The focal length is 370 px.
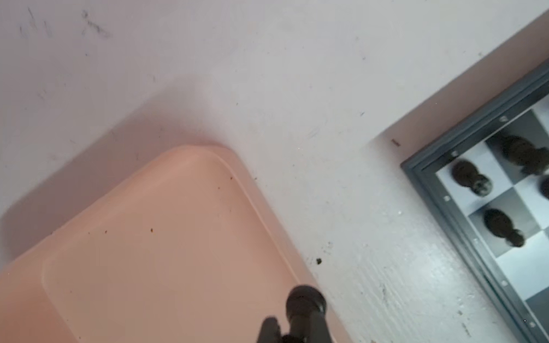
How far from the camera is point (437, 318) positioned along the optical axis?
0.235 metres

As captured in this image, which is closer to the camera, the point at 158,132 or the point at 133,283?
the point at 158,132

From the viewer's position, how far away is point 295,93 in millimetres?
216

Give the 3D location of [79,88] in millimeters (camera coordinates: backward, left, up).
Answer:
(-237, 125, 51)

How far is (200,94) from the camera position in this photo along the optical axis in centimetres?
22.5

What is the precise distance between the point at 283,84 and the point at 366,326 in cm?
15.3

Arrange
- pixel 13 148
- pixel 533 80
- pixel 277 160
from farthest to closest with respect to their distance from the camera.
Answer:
pixel 13 148 > pixel 277 160 > pixel 533 80

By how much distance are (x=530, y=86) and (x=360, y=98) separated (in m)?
0.084

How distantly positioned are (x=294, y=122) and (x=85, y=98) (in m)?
0.136

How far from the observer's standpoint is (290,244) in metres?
0.234

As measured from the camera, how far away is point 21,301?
0.843 feet

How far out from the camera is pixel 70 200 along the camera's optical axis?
25.6 centimetres

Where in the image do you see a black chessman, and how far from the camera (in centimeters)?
[305,301], 10.6 centimeters

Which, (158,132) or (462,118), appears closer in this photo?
(462,118)

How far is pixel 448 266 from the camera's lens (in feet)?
0.741

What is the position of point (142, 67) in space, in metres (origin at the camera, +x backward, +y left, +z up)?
(-0.227, 0.082, 0.061)

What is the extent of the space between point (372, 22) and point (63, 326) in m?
0.282

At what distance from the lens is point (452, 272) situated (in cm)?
22.6
